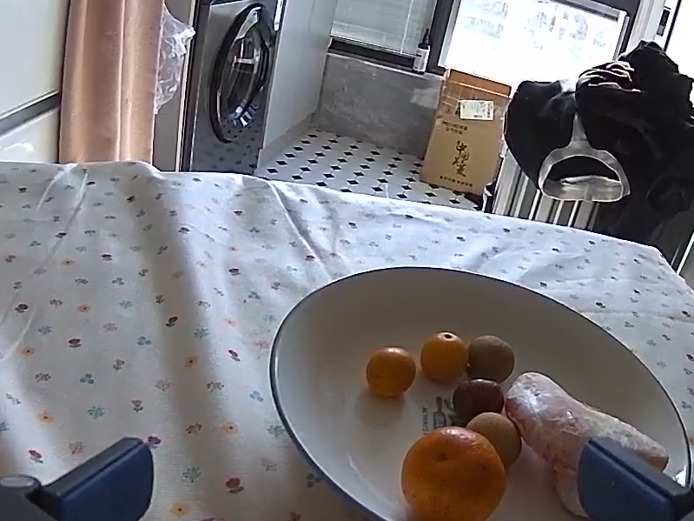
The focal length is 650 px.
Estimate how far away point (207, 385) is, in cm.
30.1
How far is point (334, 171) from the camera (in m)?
2.470
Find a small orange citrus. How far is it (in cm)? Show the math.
Position in the image: (454, 472)
Edge pixels: (401, 479), (505, 479)
Size in the image = 505 - 401 = 104 px
Actual size: about 4.2 cm
Depth = focal length * actual size / size in the image = 650 * 4.2 / 104 = 26.2 cm
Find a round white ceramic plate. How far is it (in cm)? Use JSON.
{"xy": [358, 437], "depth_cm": 29.4}
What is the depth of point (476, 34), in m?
2.684
